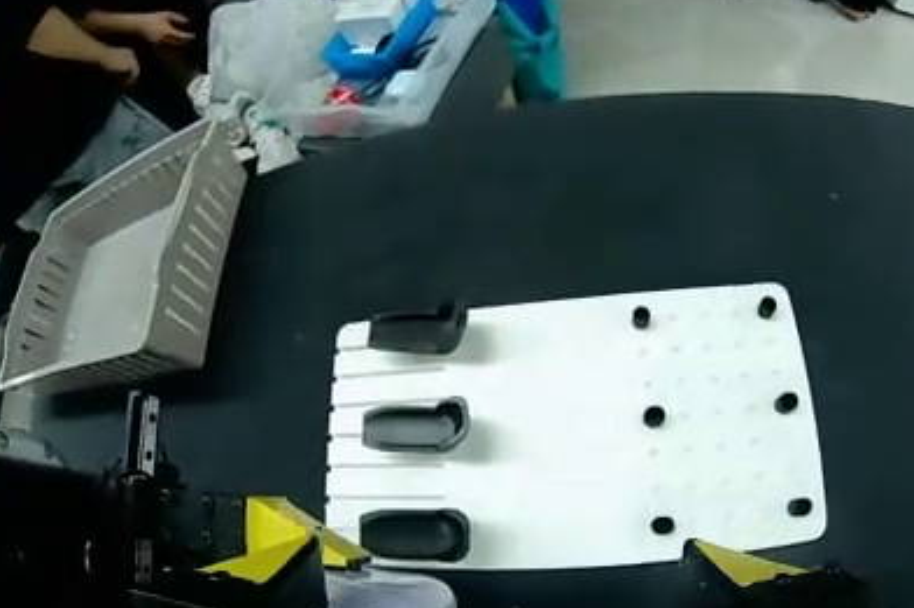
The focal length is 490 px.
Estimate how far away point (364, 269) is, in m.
0.352
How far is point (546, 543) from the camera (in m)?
0.257
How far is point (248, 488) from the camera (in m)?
0.313
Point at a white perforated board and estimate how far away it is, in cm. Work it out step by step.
Location: (563, 481)
Endpoints: (555, 303), (582, 568)
Size in the image = √((582 − 555)² + (568 − 303)²) = 266 px
Actual size ≈ 15.6 cm
Distance from the camera = focal length × actual size / size in the image = 490 × 15.6 / 266 = 28.7 cm
